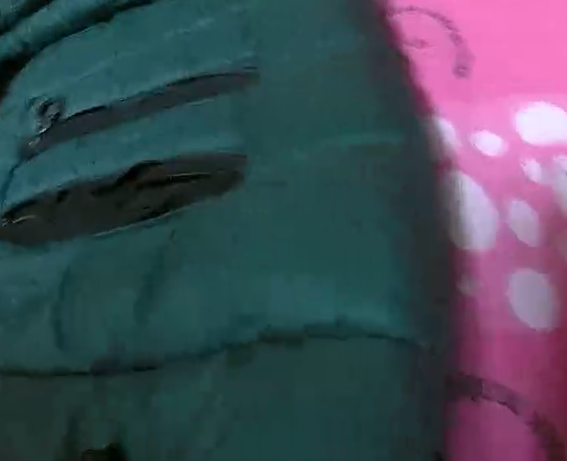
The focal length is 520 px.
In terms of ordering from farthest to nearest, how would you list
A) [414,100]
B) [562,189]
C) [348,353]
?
[414,100] > [562,189] > [348,353]

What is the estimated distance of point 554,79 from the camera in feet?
0.470

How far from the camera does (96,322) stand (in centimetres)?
12.9

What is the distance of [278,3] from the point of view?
0.610 feet

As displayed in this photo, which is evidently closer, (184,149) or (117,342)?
(117,342)

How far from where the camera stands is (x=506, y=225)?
12.5cm

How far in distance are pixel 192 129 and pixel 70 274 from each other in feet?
0.192

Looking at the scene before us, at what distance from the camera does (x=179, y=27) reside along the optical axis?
208mm

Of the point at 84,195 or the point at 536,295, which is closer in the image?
the point at 536,295

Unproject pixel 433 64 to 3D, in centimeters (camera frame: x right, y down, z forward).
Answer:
(5.1, -5.8, 16.5)

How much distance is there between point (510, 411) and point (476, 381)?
0.035 feet

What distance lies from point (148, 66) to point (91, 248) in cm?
8.8

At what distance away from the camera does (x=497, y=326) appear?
0.376 ft

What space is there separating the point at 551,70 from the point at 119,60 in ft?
0.559

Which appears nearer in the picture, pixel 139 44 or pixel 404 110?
pixel 404 110

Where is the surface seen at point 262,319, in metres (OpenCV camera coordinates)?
(-0.004, 0.019, 0.107)

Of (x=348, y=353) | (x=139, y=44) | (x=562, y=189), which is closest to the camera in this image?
(x=348, y=353)

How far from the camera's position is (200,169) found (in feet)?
0.481

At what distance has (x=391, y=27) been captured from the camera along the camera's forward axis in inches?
7.08

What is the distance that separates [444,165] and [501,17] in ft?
0.259

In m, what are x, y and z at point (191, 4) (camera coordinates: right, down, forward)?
(-0.038, -0.105, 0.220)

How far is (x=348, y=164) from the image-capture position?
121 millimetres

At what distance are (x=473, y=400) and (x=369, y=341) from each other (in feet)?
0.117
